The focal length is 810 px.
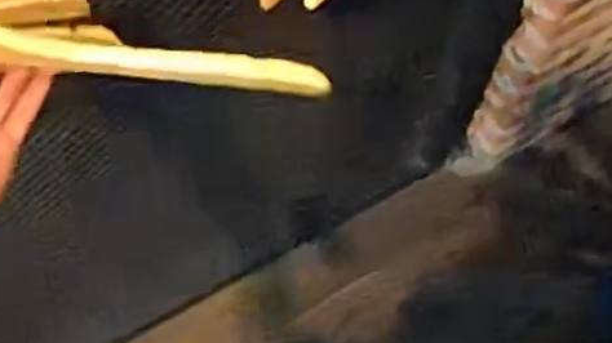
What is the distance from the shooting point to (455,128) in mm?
1751

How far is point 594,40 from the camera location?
1.600 m

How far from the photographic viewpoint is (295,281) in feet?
5.293

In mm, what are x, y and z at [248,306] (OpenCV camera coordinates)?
(-114, 266, 1571)

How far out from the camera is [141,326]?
1.502 m

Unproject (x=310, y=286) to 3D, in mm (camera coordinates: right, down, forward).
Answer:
(7, 233, 1625)

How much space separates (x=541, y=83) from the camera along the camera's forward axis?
165.3 centimetres

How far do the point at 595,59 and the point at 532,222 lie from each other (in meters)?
0.421

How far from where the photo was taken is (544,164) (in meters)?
1.848

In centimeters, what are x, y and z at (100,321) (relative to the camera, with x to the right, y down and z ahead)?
(-38.3, 28.0, 145.8)

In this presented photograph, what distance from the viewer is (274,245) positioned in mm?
1581

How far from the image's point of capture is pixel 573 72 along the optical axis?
1.660 m

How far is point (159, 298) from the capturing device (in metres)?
1.520
